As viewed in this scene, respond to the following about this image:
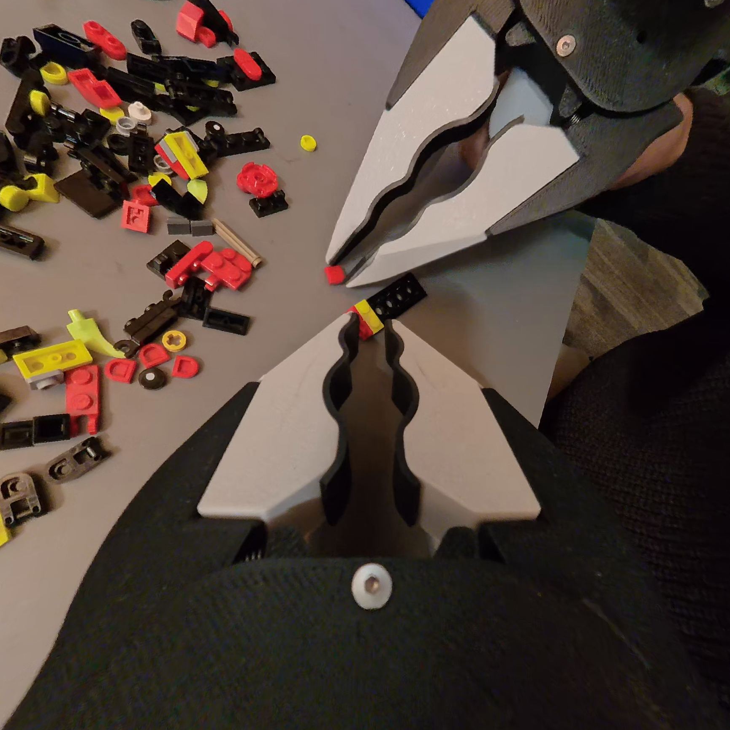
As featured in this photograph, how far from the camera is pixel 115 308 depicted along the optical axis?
12.5 cm

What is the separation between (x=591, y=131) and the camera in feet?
0.379

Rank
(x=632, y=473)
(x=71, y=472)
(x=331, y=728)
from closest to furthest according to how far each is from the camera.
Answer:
(x=331, y=728) → (x=71, y=472) → (x=632, y=473)

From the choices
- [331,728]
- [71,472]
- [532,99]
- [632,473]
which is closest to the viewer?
[331,728]

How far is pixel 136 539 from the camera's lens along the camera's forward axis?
0.204 ft

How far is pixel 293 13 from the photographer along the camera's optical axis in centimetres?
19.8

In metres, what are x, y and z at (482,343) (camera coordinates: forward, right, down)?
(0.197, 0.070, -0.013)

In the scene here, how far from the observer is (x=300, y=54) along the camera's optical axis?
19.2cm

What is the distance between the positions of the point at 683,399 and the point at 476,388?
0.173 meters

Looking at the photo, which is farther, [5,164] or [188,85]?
[188,85]

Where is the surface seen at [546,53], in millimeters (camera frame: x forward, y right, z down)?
(113, 64, -109)

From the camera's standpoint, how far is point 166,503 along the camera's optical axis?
0.068m

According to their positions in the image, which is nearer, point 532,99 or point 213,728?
point 213,728

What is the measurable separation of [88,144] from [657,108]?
206 millimetres

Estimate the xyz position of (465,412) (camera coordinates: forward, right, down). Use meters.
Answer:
(0.086, 0.026, 0.012)

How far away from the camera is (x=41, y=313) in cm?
11.6

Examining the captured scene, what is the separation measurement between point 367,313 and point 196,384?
78 mm

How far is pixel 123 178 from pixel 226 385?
0.275 ft

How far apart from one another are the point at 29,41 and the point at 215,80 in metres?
0.065

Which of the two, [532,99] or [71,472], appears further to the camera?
[532,99]

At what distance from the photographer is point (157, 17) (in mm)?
159

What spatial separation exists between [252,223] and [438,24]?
10.4cm

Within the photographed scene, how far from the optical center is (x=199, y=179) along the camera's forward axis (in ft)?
0.471
